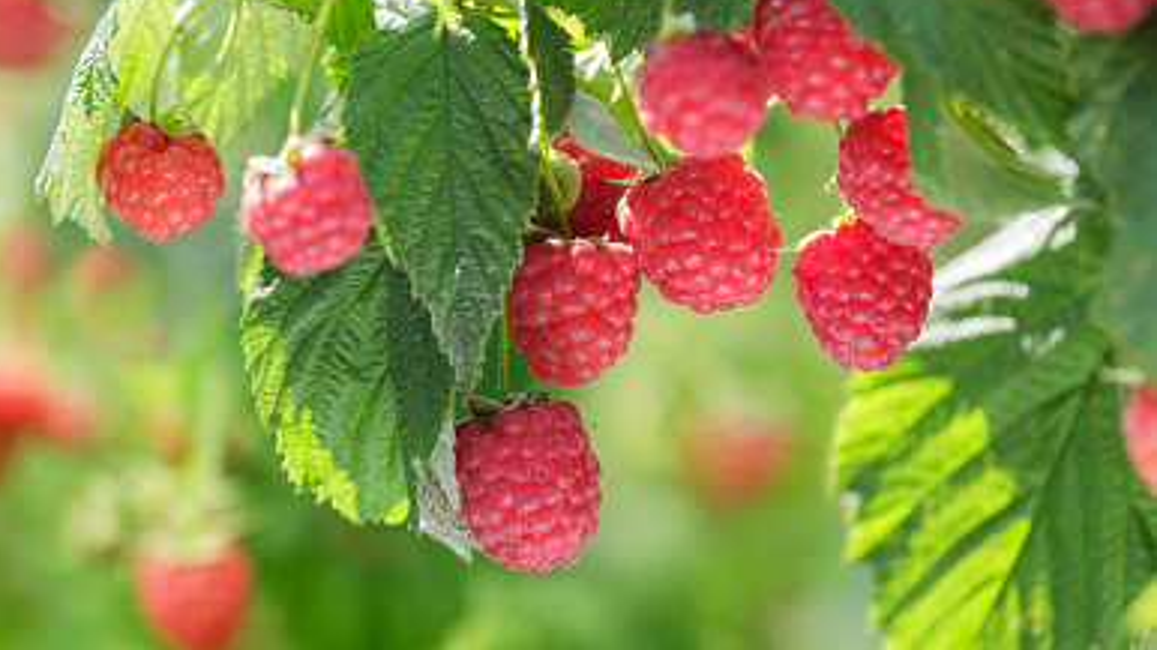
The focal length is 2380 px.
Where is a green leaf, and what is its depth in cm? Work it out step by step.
Location: (448, 166)
Endpoints: (427, 16), (475, 378)
Apparent size = sqrt((475 - 427)^2 + (378 - 16)^2) = 365 px
Physical size: about 4.6 cm
Distance = focal length * physical size / apparent size = 2380 * 4.6 / 365 = 30.0 cm
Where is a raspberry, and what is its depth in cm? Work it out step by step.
Location: (529, 486)
Endpoints: (514, 408), (547, 570)
Apparent size = sqrt((547 - 514)^2 + (570 - 408)^2) = 165 px
Physical size: about 2.2 cm
Distance = focal length * physical size / apparent size = 2380 * 2.2 / 165 = 31.7 cm
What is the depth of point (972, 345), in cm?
36.4
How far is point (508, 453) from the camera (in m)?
0.321
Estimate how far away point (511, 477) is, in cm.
31.9
